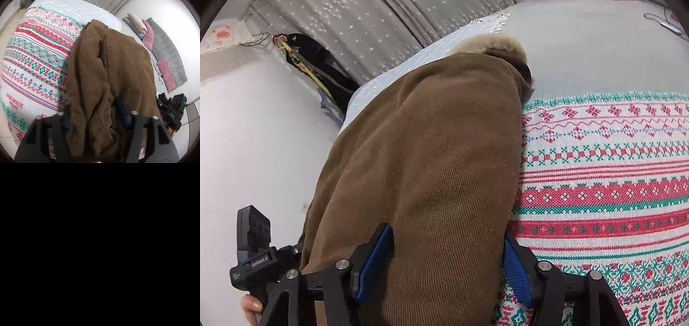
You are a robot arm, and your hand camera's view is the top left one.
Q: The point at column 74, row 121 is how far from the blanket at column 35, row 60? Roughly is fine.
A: approximately 10 cm
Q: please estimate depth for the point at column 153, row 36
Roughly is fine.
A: approximately 111 cm
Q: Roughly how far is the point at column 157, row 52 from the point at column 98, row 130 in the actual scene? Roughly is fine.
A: approximately 189 cm
